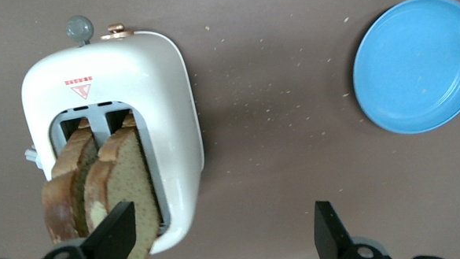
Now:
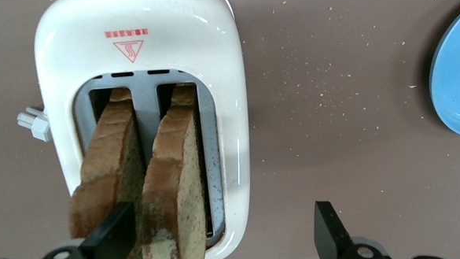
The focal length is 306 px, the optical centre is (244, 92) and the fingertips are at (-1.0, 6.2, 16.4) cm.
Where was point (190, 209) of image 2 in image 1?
[127, 194]
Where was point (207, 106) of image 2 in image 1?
[141, 124]
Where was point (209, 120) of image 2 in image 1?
[144, 134]
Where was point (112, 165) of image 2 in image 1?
[71, 166]
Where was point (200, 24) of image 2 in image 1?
[127, 70]
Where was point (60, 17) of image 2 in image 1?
[34, 75]
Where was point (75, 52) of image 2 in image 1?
[47, 96]
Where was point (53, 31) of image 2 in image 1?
[31, 84]
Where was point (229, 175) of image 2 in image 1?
[165, 174]
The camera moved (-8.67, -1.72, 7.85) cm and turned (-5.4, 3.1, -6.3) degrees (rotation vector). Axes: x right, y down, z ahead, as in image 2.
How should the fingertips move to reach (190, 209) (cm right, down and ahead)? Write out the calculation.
Match in image 1: (127, 194)
Lens distortion: small
Without the rotation = (127, 194) rotated by (5.4, -3.1, 6.3) degrees = (102, 151)
Disparity in x = 102 - 190 = -88 px
Pixels from centre = 102 - 244 = -142 px
Depth = (focal length * move right - pixels from centre * move ahead) / disparity = (306 * (-8.67) - (-142) * 7.85) / (-88) = (-2653.02 - (-1114.7)) / (-88) = -1538.32 / (-88) = 17.5 cm
Right of the camera = (x - centre x) * depth / focal length = (190 - 244) * 17.5 / 306 = -3.1 cm
Down from the camera = (y - centre y) * depth / focal length = (209 - 92) * 17.5 / 306 = 6.7 cm
From the fingertips = (right, down, depth) - fingertips = (-3.1, 6.7, 17.5) - (-1.0, 6.2, 16.4) = (-2.1, 0.5, 1.1) cm
Between the fingers? maybe
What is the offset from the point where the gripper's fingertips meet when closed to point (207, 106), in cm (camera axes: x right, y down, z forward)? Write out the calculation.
Match in image 1: (141, 124)
Lens distortion: small
Without the rotation = (141, 124) rotated by (5.4, -3.1, 6.3) degrees = (121, 83)
Disparity in x = 121 - 207 = -86 px
Pixels from centre = 121 - 244 = -123 px
Depth = (focal length * move right - pixels from centre * move ahead) / disparity = (306 * (-8.67) - (-123) * 7.85) / (-86) = (-2653.02 - (-965.55)) / (-86) = -1687.47 / (-86) = 19.6 cm
Right of the camera = (x - centre x) * depth / focal length = (207 - 244) * 19.6 / 306 = -2.4 cm
Down from the camera = (y - centre y) * depth / focal length = (106 - 92) * 19.6 / 306 = 0.9 cm
From the fingertips = (right, down, depth) - fingertips = (-2.4, 0.9, 19.6) - (-1.0, 6.2, 16.4) = (-1.4, -5.3, 3.2) cm
Between the fingers? no
